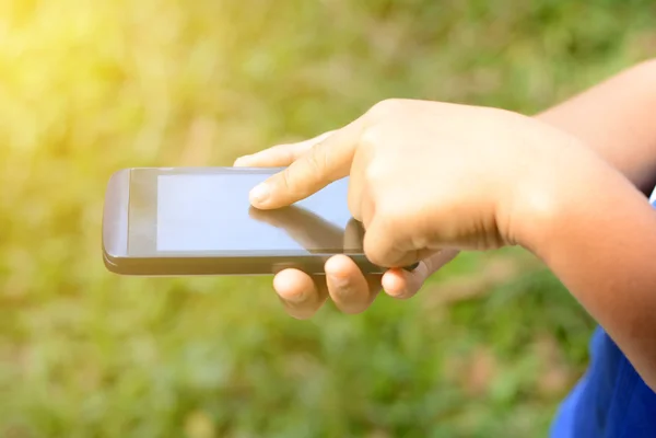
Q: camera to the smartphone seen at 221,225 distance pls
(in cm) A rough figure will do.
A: approximately 44 centimetres
